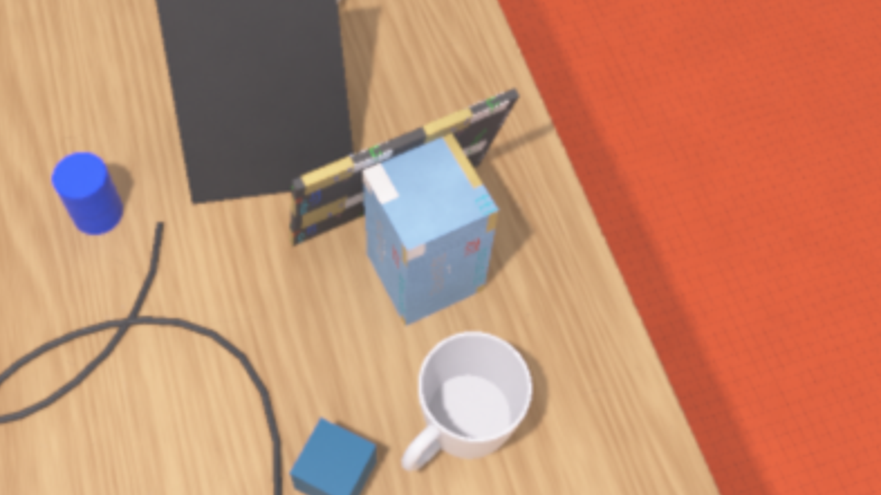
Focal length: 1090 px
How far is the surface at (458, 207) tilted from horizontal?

0°

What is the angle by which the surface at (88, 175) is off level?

1°

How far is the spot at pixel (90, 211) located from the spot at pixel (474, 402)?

333 millimeters

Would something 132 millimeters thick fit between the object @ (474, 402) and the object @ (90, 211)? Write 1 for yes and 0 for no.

1

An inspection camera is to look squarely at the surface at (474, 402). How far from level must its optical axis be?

90°

